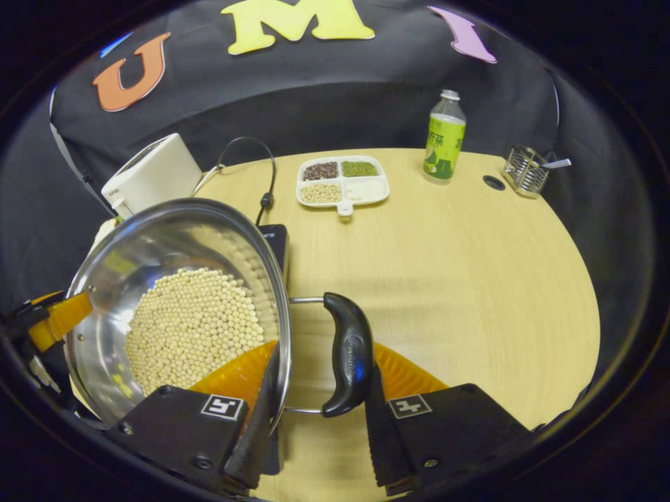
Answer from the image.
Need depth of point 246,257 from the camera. 184 millimeters
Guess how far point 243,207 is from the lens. 375 millimeters
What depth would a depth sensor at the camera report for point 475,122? 477 millimeters
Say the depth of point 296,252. 310 millimeters
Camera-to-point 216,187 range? 431 millimeters
